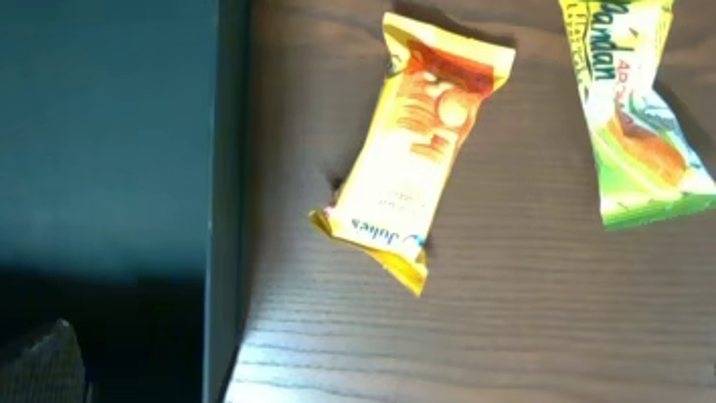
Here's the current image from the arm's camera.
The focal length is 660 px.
[INFO] the green packet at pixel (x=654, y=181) offset from the gripper tips along pointing direction: 8 inches
[INFO] the green packet lateral offset from the gripper axis: right by 5 inches
